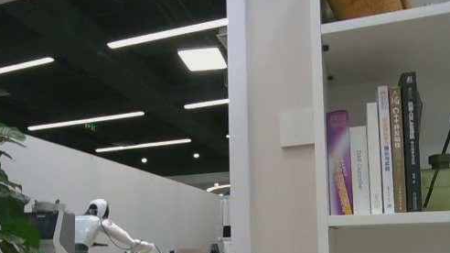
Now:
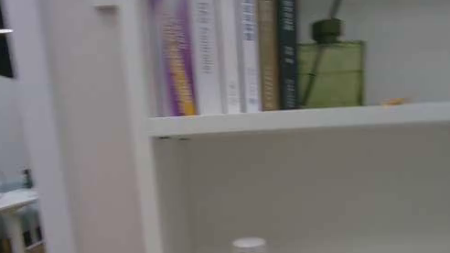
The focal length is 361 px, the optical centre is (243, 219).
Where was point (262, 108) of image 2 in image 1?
[396, 210]
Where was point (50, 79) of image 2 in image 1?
[250, 189]
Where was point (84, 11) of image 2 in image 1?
[274, 149]
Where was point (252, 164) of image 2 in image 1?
[385, 248]
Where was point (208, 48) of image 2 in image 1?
[361, 175]
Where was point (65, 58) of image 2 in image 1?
[260, 177]
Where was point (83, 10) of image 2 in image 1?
[274, 149]
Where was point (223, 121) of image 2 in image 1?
[372, 218]
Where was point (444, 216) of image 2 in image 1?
out of view
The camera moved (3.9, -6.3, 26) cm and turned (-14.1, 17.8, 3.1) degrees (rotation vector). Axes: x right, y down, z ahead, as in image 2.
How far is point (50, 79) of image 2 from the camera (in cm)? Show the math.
Match in image 1: (250, 189)
Lens distortion: small
With the camera's turn undone = (250, 189) rotated by (14.1, -17.8, -3.1) degrees = (127, 94)
Shift in x = 127 - 50 = 77 px
Pixels from centre = 127 - 243 = -116 px
Depth = (focal length * move right - pixels from centre * move ahead) / shift = (361 * 3.9 - (-116) * 26) / 77 = (1407.9 - (-3016)) / 77 = 4423.9 / 77 = 57.5 cm
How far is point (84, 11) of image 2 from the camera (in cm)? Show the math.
Match in image 1: (274, 149)
Lens distortion: small
With the camera's turn undone = (274, 149) rotated by (14.1, -17.8, -3.1) degrees = (151, 48)
Shift in x = 151 - 84 = 67 px
Pixels from centre = 151 - 243 = -92 px
Depth = (focal length * move right - pixels from centre * move ahead) / shift = (361 * 3.9 - (-92) * 26) / 67 = (1407.9 - (-2392)) / 67 = 3799.9 / 67 = 56.7 cm
